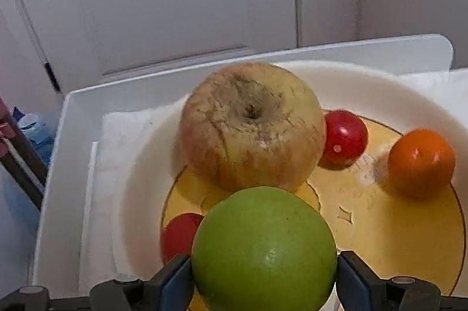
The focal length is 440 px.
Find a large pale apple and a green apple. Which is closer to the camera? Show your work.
Large pale apple: at (250, 127), depth ~ 19.6 cm
Green apple: at (264, 253), depth ~ 12.9 cm
Compare the depths: 12.9 < 19.6
Answer: green apple
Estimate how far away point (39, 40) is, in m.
1.10
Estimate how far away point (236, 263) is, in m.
0.13
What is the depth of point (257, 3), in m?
1.18
